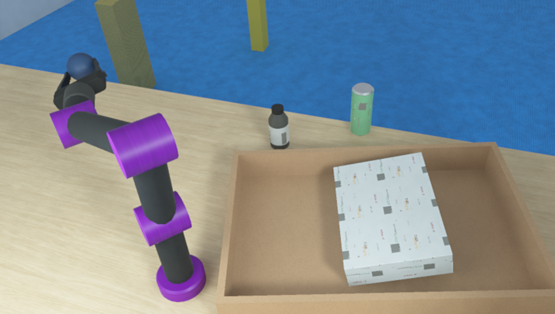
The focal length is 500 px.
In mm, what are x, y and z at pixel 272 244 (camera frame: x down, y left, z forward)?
(183, 10, 1044)

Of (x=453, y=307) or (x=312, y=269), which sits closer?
(x=453, y=307)

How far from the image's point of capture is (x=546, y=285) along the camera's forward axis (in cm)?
89.0

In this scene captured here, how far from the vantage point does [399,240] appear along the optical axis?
36.91 inches

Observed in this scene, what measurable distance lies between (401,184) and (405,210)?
0.241ft

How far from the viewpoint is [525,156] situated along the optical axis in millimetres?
1201

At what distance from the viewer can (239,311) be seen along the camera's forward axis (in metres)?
0.882

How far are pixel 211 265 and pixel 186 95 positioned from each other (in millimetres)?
623

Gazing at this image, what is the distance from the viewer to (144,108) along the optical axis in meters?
1.438

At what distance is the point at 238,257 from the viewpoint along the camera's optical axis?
102.4 cm

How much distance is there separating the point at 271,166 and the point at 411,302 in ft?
1.514

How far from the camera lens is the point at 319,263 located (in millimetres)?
1001

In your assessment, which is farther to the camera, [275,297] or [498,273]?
[498,273]

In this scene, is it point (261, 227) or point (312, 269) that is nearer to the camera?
point (312, 269)

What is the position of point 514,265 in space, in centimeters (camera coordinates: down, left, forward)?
(21.2, -46.2, 97.2)

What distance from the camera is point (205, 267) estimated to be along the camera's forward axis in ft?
3.324

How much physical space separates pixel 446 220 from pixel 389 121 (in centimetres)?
159.2

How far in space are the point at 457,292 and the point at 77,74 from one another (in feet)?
3.012

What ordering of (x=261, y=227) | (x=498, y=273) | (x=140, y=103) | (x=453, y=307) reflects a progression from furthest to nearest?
(x=140, y=103)
(x=261, y=227)
(x=498, y=273)
(x=453, y=307)

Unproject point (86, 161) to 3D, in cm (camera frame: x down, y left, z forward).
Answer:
(1.1, 49.1, 128.1)

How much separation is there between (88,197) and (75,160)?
0.495 ft

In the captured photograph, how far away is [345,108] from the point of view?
2709 mm

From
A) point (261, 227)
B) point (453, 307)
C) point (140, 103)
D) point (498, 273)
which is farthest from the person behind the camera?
point (140, 103)
